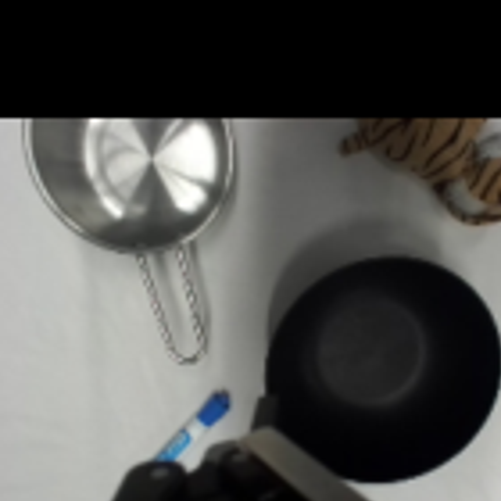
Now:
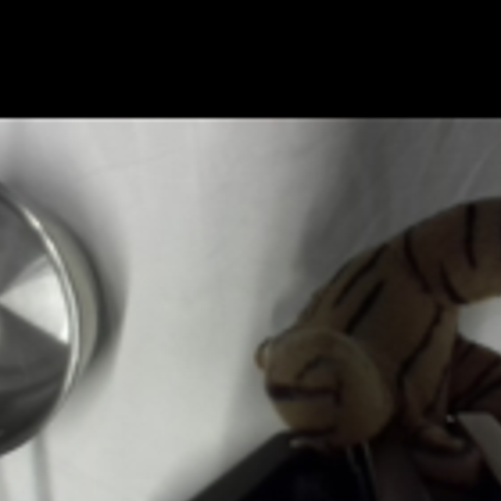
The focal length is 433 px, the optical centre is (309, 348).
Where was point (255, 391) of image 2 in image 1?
[334, 194]
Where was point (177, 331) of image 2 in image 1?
[275, 159]
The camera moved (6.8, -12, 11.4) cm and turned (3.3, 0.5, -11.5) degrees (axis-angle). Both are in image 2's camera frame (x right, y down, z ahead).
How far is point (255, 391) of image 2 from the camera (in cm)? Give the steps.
Same point in image 1: (334, 194)
Lens distortion: small
Corrected for the turn = (334, 194) rotated by (-3.3, -0.5, 11.5) degrees = (357, 229)
Shift in y = 229 − 391 = -162 px
Pixels from centre = 229 − 348 = -119 px
Depth = (focal length × move down − pixels from centre × move ahead) ÷ shift = (433 × (-12) − (-119) × 11.4) ÷ (-162) = (-5196 − (-1356.6)) ÷ (-162) = -3839.4 ÷ (-162) = 23.7 cm
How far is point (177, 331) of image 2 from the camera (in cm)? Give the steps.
Same point in image 1: (275, 159)
Lens distortion: small
Corrected for the turn = (275, 159) rotated by (-3.3, -0.5, 11.5) degrees = (307, 185)
Shift in y = 185 − 331 = -146 px
Pixels from centre = 185 − 348 = -163 px
Depth = (focal length × move down − pixels from centre × move ahead) ÷ shift = (433 × (-12) − (-163) × 11.4) ÷ (-146) = (-5196 − (-1858.2)) ÷ (-146) = -3337.8 ÷ (-146) = 22.9 cm
